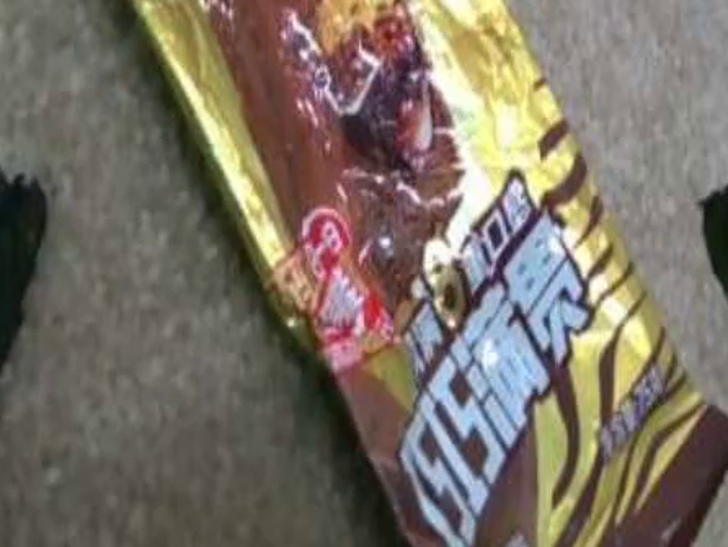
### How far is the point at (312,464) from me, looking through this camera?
0.117 m

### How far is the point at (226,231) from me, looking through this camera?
0.120 m

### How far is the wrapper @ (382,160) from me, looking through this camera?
0.133 m

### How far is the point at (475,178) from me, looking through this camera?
0.141 m

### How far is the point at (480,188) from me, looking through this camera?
0.141 m

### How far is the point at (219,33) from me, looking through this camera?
0.122 m

